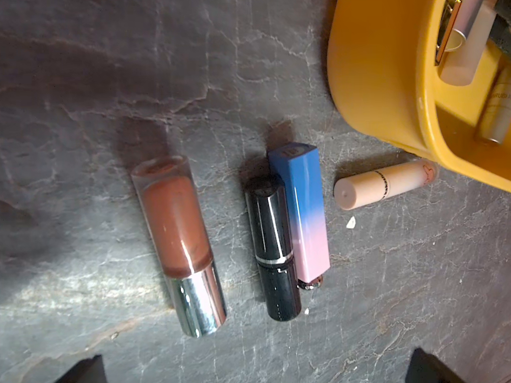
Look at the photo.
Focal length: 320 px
Operator: Which way, left or right in the camera's view, would the brown gloss tube near <179, 239> move if kicked on the side turned away from the black lipstick near <273, 248>?
Robot: right
Operator: If the picture were reflected across its vertical centre line, is the peach tube near <382, 181> then to the right or left of the brown gloss tube near <179, 239>?
Robot: left
Operator: If the camera may only move in a straight line, which of the peach tube near <382, 181> or the brown gloss tube near <179, 239> is the shorter trip to bump?
Robot: the brown gloss tube
Operator: Looking through the camera, which side of the peach tube near <382, 181> does the blue-to-pink lipstick near <299, 209> sit on, left or right?
Robot: left
